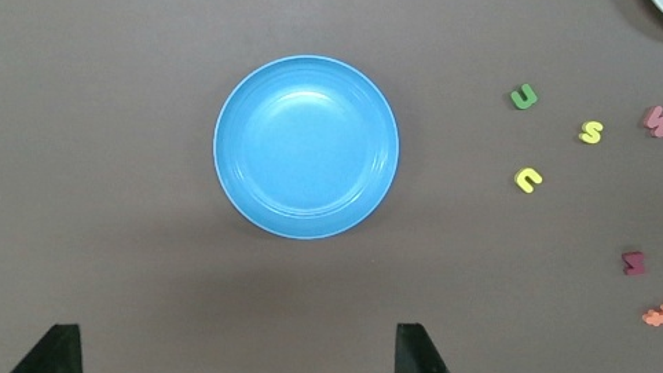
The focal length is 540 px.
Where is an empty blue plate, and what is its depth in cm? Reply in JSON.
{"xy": [307, 146], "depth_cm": 58.7}
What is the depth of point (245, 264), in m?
0.605
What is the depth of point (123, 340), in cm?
61.3
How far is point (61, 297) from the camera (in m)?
0.609
